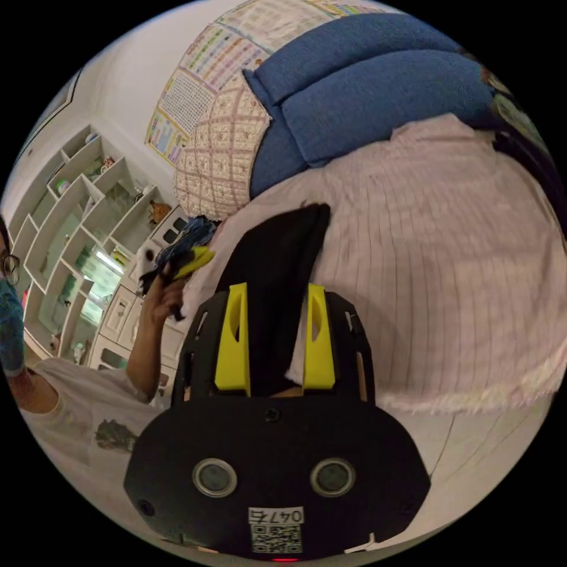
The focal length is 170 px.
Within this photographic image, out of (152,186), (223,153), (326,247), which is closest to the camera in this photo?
(326,247)

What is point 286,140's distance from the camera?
556mm

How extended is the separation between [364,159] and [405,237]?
39.2 cm

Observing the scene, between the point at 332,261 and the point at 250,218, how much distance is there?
1.938 feet

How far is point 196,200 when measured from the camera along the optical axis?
102.6 centimetres

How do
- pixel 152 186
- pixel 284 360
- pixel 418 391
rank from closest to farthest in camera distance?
pixel 418 391
pixel 284 360
pixel 152 186

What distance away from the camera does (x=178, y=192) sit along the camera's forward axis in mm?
1081

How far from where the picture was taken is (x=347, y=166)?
0.432 metres

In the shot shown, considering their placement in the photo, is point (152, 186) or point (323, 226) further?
point (152, 186)

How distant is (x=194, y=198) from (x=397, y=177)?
128.1 cm

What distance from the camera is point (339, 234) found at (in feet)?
0.974

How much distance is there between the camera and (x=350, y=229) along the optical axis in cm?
28.5

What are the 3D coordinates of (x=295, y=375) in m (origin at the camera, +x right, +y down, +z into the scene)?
(0.012, 0.120, 0.215)

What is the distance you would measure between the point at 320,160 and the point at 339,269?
0.567 metres

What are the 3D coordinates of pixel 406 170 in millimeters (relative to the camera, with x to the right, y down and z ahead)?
(280, -279, 269)

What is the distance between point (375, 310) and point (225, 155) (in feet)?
3.140

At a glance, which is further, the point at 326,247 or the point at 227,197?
the point at 227,197

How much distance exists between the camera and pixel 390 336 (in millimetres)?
163

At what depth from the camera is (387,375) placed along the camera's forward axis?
14.5cm

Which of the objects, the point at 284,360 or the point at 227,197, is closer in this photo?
the point at 284,360

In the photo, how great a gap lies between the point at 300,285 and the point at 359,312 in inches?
4.12

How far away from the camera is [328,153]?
0.498 meters

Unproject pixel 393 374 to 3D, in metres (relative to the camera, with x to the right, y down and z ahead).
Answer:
(0.113, 0.090, 0.141)
